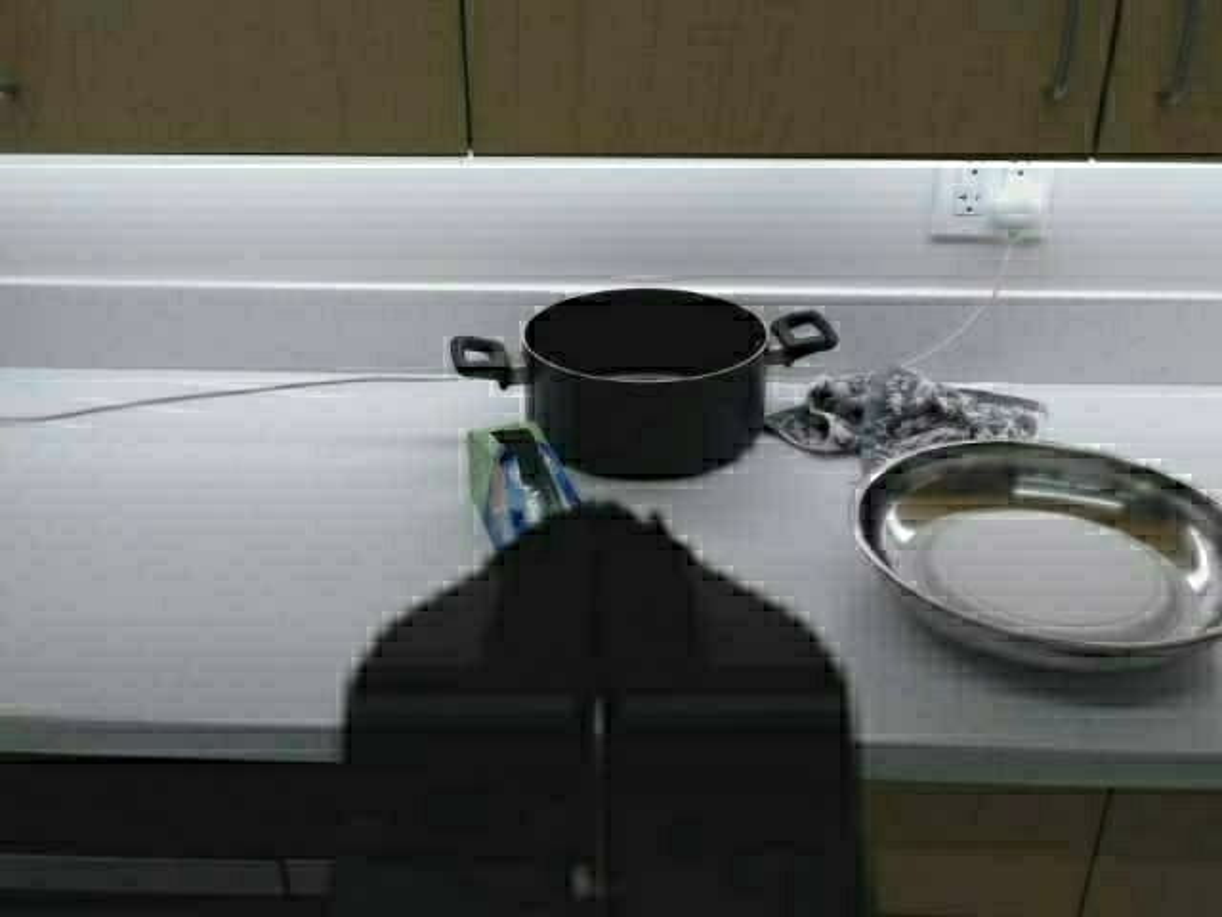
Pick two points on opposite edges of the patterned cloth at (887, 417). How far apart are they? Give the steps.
True size ≈ 26.1 cm
Edge pixels: (773, 431), (1036, 401)
Size in pixels = √((1036 − 773)² + (431 − 401)²) = 265 px
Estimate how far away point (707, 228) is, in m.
1.21
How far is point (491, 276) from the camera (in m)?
1.24
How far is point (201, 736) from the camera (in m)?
0.81
